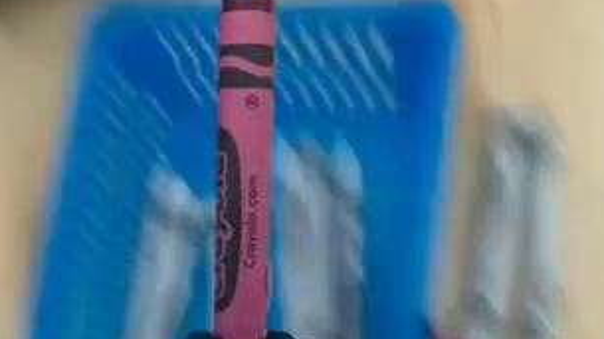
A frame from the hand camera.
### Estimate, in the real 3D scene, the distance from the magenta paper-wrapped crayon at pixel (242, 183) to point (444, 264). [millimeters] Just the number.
142

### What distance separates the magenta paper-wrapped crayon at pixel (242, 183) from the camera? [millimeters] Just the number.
94

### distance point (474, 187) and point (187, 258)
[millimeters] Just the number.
101

